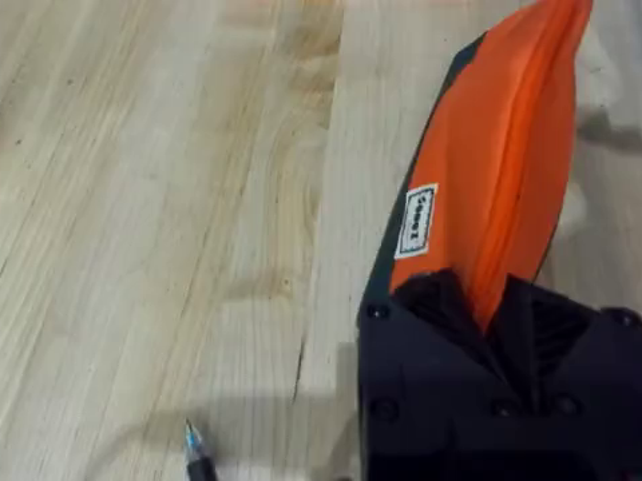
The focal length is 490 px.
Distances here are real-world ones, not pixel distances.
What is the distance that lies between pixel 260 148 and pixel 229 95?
1.94 inches

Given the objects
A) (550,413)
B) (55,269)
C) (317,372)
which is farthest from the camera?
(55,269)

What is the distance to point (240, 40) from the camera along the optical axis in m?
0.35

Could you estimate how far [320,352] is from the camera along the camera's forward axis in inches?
9.93

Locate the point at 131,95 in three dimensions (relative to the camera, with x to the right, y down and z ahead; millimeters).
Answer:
(-124, -96, 332)

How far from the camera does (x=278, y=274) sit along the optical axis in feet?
0.89

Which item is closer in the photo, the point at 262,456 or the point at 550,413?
the point at 550,413

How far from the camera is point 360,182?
0.973ft

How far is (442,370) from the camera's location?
0.13 metres

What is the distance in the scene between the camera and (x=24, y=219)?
0.29 metres

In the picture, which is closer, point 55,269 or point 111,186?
point 55,269

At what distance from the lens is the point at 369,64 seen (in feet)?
1.11

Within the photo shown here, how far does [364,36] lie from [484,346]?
0.27 metres

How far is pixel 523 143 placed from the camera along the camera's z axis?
7.33 inches

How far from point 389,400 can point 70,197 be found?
25.0 centimetres

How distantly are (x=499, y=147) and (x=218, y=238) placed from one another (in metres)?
0.16

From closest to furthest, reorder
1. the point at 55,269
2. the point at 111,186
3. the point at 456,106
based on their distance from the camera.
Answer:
the point at 456,106, the point at 55,269, the point at 111,186

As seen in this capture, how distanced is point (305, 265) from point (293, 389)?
68 millimetres

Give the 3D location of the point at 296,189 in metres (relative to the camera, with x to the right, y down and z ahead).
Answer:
(-0.014, -0.031, 0.296)

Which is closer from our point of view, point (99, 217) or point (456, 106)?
point (456, 106)

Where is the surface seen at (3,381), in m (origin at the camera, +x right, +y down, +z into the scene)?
(-0.158, 0.071, 0.253)

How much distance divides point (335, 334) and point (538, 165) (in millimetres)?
130

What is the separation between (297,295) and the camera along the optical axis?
0.873 feet
